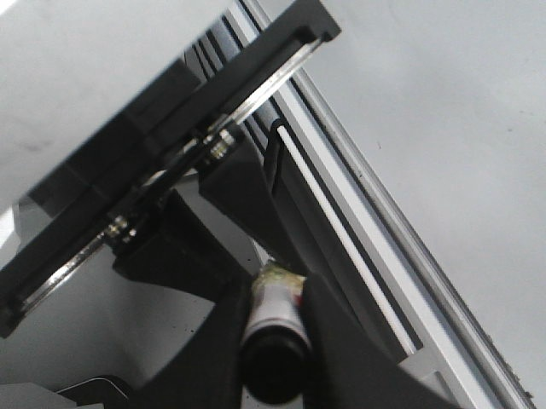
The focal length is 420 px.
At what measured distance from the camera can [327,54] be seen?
0.361m

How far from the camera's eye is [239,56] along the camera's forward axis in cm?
13.3

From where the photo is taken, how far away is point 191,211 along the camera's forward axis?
0.168m

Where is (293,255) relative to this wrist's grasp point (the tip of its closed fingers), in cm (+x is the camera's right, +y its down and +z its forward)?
(0.6, -1.0, 3.4)

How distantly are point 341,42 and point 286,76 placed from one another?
213 mm

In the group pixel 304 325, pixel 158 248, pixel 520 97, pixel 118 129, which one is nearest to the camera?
pixel 304 325

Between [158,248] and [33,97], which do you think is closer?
[33,97]

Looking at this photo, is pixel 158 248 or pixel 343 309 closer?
pixel 343 309

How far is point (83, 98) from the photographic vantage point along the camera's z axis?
6.3cm

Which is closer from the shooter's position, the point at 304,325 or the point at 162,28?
the point at 162,28

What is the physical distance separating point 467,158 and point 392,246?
0.442ft

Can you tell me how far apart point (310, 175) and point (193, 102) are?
0.351 meters

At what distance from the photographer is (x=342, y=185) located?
40.0 centimetres

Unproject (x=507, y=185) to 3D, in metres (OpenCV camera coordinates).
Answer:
(0.124, -0.006, 0.227)

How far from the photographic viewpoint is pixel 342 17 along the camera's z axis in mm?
324

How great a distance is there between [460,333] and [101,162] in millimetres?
274

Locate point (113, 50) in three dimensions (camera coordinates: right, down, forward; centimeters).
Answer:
(-2.4, -2.1, 6.1)

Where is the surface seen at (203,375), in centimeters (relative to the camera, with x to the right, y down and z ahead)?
(-1.2, 3.0, 6.9)

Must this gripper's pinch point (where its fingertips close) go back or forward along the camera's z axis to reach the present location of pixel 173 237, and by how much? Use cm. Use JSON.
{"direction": "forward", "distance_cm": 2.6}

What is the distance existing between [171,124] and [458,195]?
0.661 ft

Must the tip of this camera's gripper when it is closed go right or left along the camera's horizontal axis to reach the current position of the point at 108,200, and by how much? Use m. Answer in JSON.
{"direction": "left", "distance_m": 0.051}

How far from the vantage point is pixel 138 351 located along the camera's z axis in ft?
3.345

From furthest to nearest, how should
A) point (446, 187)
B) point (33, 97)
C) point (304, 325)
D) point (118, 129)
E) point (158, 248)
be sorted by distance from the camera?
point (446, 187) → point (158, 248) → point (118, 129) → point (304, 325) → point (33, 97)

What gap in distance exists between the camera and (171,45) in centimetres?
7.1

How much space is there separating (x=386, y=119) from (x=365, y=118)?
2.7cm

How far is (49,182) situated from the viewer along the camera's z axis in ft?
0.423

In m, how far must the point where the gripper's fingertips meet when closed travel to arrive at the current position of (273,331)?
0.036
